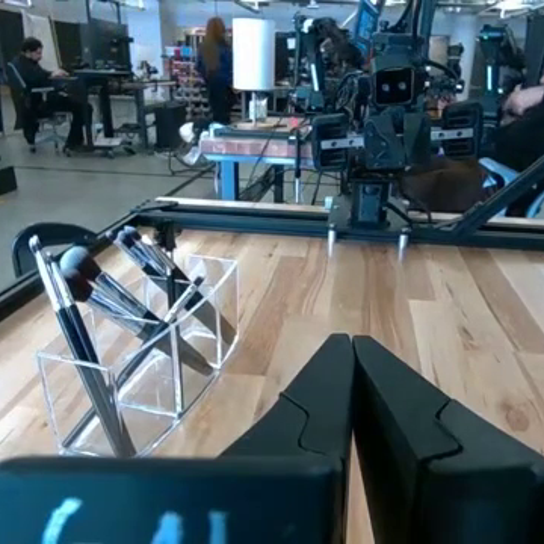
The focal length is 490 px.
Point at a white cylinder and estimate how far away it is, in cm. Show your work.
Pixel: (254, 30)
Edges: (233, 54), (274, 54)
Size in the image = 274 - 233 = 41 px
Actual size ~ 15.0 cm
Distance from the camera = focal length * actual size / size in the image = 490 * 15.0 / 41 = 179.3 cm
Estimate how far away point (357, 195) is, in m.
0.736
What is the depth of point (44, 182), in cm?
424.2
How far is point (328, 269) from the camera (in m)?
0.631
